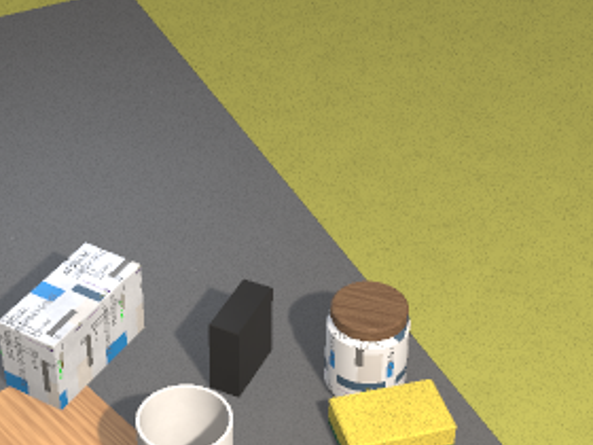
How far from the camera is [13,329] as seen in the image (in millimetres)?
1253

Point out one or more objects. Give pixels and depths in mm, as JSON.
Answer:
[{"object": "mug", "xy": [183, 429], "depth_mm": 1229}]

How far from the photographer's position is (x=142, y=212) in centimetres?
152.1

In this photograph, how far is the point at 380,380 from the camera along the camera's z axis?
4.179 ft

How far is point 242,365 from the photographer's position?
128.7cm
